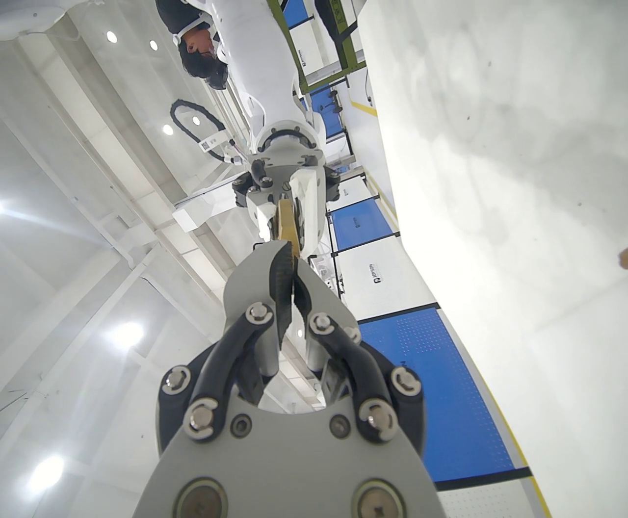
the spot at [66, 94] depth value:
2.64 metres
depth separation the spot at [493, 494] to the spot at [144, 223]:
2.15 metres
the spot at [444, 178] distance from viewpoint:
0.32 metres
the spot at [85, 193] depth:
2.84 metres
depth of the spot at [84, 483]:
2.11 metres
